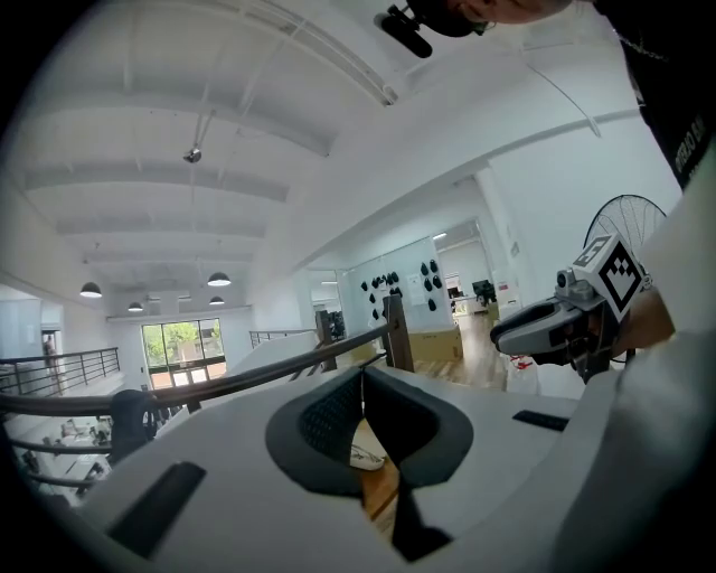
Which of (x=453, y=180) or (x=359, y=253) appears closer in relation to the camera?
(x=453, y=180)

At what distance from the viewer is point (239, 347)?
5632 millimetres

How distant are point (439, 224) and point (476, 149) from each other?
2.20 meters

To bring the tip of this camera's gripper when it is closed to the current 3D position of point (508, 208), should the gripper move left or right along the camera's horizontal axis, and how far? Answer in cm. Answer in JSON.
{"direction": "right", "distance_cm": 121.0}

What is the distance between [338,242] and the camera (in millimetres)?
2270

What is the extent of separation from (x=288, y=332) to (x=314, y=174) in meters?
3.37

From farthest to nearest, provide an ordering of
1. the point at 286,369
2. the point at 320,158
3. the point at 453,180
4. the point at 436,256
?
the point at 436,256
the point at 320,158
the point at 453,180
the point at 286,369

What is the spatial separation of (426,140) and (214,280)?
415.1cm

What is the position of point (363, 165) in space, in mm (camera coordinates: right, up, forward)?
(39, 1405, 1726)

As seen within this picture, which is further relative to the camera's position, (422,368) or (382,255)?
(382,255)

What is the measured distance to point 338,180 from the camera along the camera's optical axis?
2.02m

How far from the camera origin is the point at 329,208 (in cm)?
215.3

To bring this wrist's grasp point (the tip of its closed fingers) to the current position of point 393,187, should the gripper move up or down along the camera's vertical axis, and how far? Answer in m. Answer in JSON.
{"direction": "up", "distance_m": 1.008}

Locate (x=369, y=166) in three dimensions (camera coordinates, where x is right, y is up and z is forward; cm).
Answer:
(11.2, 134.2, 166.6)

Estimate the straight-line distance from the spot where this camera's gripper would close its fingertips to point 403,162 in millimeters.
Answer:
1832

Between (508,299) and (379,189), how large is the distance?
2.00 m

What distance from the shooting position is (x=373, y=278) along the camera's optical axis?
4161 mm

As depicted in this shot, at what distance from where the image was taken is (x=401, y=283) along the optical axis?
11.969ft

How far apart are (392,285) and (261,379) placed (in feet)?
11.06

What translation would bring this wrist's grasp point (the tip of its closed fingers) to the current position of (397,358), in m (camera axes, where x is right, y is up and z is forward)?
(0.359, -0.656, 1.429)

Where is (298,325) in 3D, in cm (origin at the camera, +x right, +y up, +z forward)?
(-131.3, -84.6, 343.9)

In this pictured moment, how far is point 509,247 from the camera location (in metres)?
1.63

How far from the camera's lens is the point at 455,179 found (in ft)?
4.09

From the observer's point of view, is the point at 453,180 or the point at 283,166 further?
the point at 283,166

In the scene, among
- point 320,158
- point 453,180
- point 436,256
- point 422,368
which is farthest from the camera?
point 436,256

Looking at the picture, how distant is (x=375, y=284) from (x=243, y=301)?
16.076ft

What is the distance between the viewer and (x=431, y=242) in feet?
10.44
